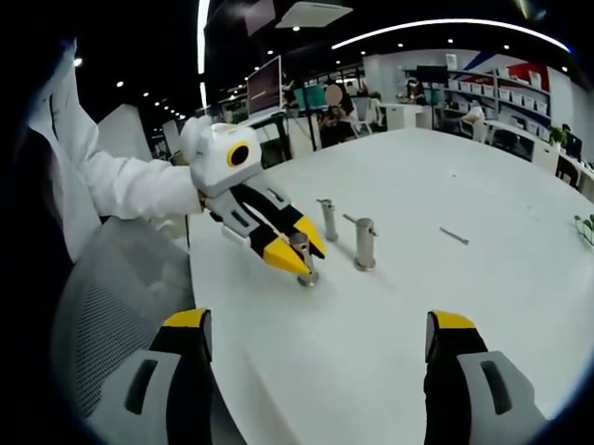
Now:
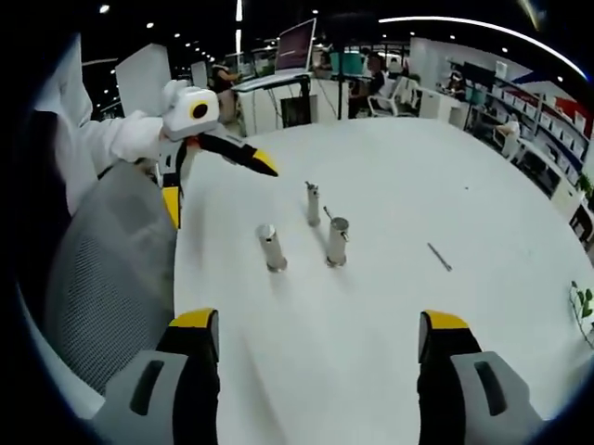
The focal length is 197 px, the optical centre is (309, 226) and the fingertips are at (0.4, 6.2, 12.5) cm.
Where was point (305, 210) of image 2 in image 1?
[322, 228]
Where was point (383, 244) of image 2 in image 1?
[402, 240]
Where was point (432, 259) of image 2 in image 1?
[447, 239]
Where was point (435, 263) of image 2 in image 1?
[452, 242]
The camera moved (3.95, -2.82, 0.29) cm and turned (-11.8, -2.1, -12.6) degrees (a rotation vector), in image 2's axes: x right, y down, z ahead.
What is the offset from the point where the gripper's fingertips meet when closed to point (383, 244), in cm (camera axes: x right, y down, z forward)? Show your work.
Same point in image 1: (402, 240)
Lens distortion: too large to triangulate
Depth by eye: about 25.1 cm
Right of the camera: about 10.0 cm
Down from the camera: about 2.4 cm
Offset = (right, down, depth) - fingertips = (10.0, 2.4, 25.1) - (0.4, 6.2, 12.5) = (9.6, -3.8, 12.6) cm
If I closed now, would that point be between the fingertips? no
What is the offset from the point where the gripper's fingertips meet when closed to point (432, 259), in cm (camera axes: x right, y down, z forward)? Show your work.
Same point in image 1: (447, 239)
Lens distortion: too large to triangulate
Depth by eye: about 22.7 cm
Right of the camera: about 16.6 cm
Down from the camera: about 4.4 cm
Offset = (right, down, depth) - fingertips = (16.6, 4.4, 22.7) - (0.4, 6.2, 12.5) = (16.2, -1.8, 10.2) cm
If I closed now, would that point be between the fingertips? no
